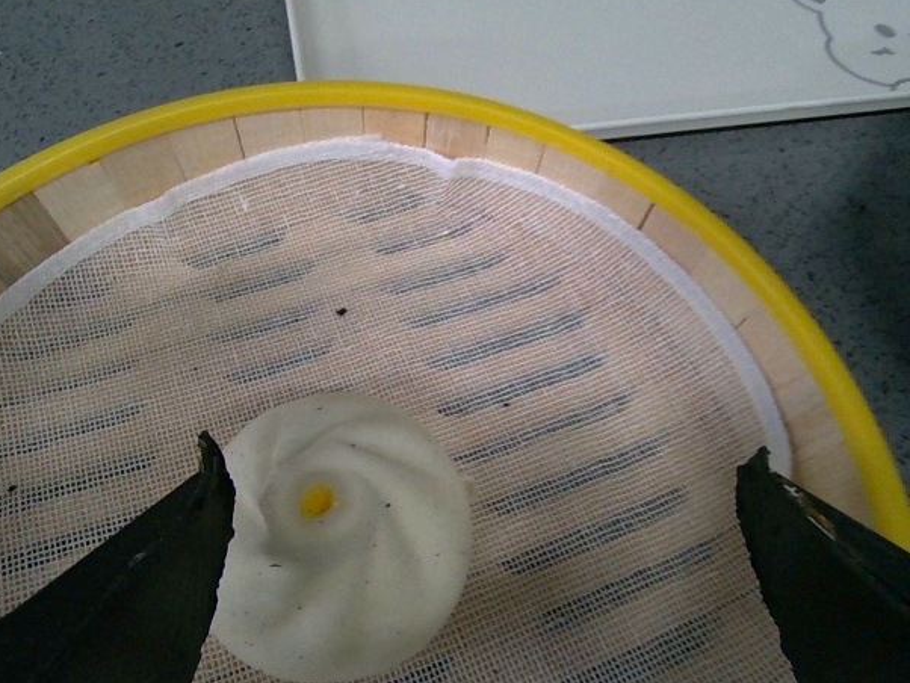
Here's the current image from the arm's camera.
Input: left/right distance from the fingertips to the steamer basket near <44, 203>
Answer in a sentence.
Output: Laterally, the steamer basket near <44, 203> lies away from the gripper tips by 4.0 in to the left.
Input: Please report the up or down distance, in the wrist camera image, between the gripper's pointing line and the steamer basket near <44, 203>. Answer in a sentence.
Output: In end-effector coordinates, the vertical delta from the gripper's pointing axis to the steamer basket near <44, 203> is 1.2 in up.
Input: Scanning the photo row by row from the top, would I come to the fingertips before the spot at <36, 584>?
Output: Yes.
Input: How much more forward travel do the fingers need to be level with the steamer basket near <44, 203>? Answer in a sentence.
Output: Looking down the gripper's axis, the fingertips are behind the steamer basket near <44, 203> by 2.6 in.
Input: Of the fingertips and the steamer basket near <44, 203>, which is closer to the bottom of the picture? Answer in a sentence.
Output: The fingertips are nearer the bottom of the picture than the steamer basket near <44, 203>.
